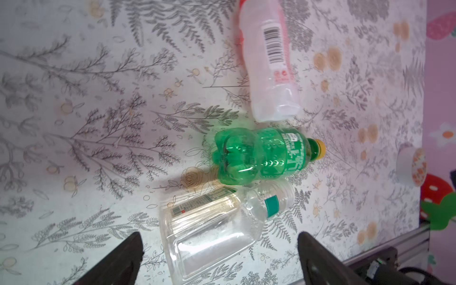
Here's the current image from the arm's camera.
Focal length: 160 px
> Suppose the yellow cap at 320,143 were carried across to the other side of the gripper. Would the gripper then be to the right of it, as the camera sees it?
yes
> Pulling the yellow cap at 320,143 toward the side edge of the photo it's closest to: right or left?
right
